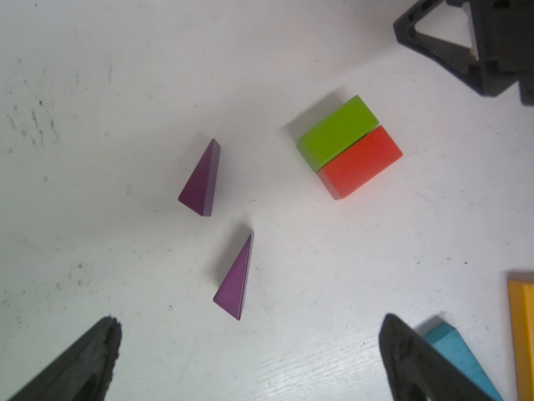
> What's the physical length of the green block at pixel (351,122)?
6.4 cm
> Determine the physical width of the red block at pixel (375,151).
2.9 cm
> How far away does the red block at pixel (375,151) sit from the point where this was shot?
21.8 cm
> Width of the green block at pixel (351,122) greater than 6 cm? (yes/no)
no
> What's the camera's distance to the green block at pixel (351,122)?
22.3 cm
